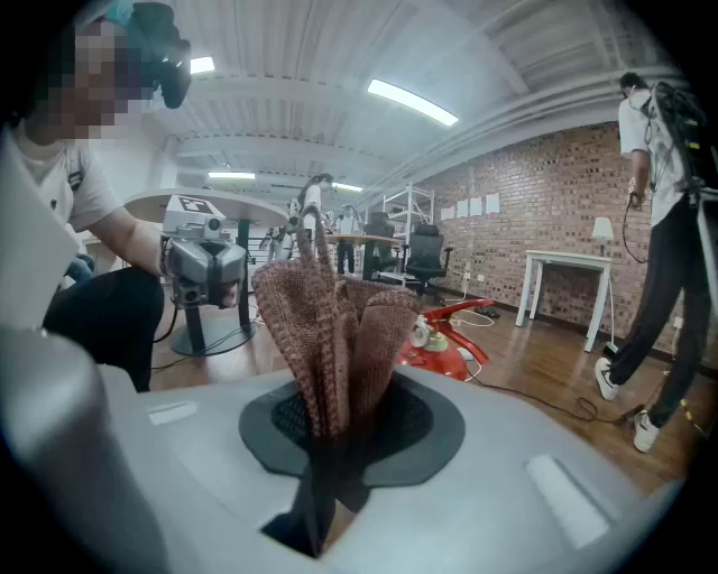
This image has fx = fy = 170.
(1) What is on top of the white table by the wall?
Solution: A white lamp is on top of the white table.
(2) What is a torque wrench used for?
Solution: It is used to tighten bolts or nuts to a set torque.
(3) What distance separates the brown cloth @ [334, 326] from the spot at [490, 184]?
Solution: ~301.5 cm
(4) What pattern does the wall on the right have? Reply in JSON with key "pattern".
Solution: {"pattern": "brick"}
(5) Of the spot at [247, 332] and the brown cloth @ [334, 326], which sits deeper in the scene?
Solution: The spot at [247, 332]
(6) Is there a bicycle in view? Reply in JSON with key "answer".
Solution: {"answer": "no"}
